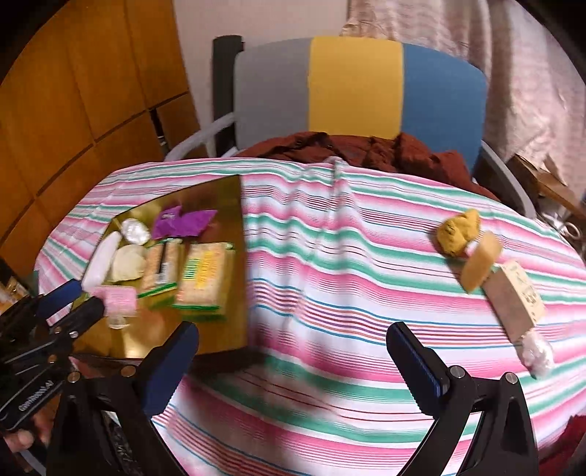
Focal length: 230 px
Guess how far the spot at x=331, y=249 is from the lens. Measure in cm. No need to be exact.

28 cm

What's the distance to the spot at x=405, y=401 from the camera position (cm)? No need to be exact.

16 cm

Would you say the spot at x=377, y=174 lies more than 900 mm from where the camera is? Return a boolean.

false

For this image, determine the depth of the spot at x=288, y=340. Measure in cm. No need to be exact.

21 cm

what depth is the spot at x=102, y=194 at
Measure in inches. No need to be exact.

22 in

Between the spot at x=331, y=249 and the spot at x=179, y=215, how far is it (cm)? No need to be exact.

27 cm

